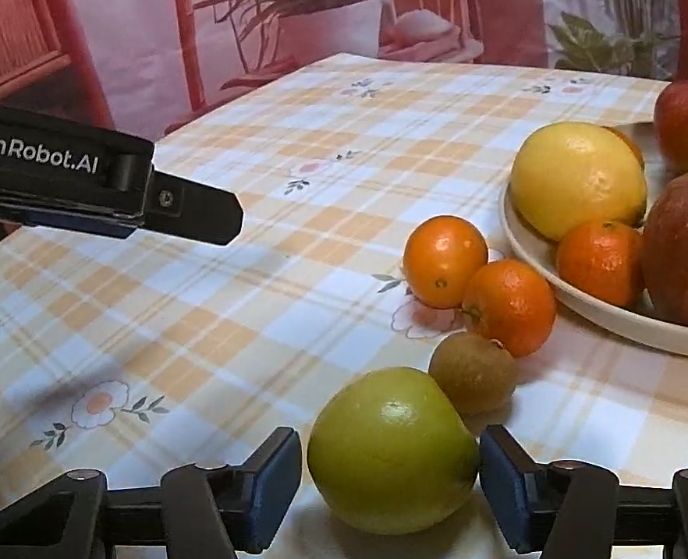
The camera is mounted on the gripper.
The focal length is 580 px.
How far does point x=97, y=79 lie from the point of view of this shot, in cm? Approx. 67.4 centimeters
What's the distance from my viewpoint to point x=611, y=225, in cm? Approx. 20.1 centimeters
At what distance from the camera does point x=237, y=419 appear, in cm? Approx. 21.4 centimeters
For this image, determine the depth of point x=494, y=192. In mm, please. Approx. 316 millimeters
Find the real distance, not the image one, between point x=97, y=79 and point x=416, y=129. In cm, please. Approx. 47.6 centimeters
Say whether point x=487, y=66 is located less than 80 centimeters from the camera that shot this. Yep
